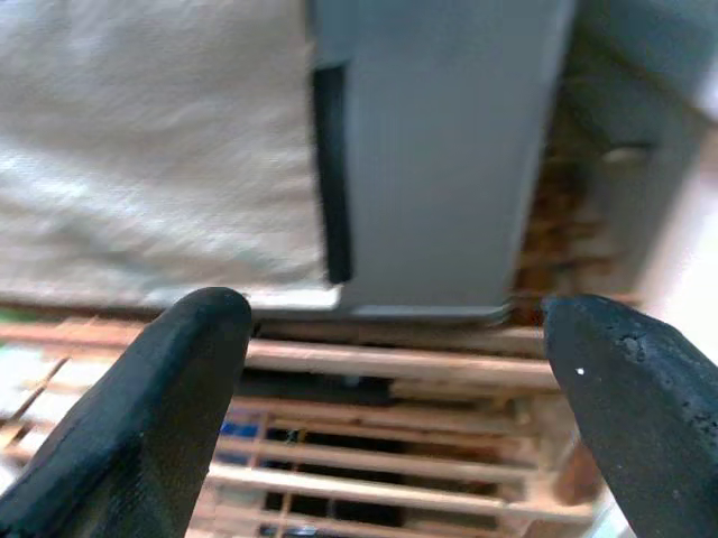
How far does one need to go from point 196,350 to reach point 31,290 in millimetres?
344

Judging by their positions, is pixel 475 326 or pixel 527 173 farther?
pixel 475 326

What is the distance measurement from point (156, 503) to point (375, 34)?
0.195m

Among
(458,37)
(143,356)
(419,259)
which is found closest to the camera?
(143,356)

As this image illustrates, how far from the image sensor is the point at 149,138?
0.243m

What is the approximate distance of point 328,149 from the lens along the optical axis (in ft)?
0.767

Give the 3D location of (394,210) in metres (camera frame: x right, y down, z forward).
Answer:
(0.021, -0.030, 0.255)

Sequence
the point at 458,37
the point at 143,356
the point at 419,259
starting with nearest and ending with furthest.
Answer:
1. the point at 143,356
2. the point at 458,37
3. the point at 419,259

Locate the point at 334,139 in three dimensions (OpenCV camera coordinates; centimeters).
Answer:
(-1.2, -6.3, 23.0)

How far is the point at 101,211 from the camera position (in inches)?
10.98

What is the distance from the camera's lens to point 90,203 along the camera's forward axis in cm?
27.7

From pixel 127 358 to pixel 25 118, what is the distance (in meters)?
0.253

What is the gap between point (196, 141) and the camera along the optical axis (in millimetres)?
240

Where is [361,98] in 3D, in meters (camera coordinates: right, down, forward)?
(0.002, -0.080, 0.217)

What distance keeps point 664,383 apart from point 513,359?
0.877 feet

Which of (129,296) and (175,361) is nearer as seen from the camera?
(175,361)

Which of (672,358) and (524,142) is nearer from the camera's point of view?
(672,358)

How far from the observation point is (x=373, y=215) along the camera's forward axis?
0.850ft

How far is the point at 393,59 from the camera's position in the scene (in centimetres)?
20.4

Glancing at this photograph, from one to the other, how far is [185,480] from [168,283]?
0.847ft

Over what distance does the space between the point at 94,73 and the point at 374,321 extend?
0.213 meters

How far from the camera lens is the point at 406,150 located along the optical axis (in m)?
0.233

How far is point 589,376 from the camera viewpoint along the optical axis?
0.083 metres
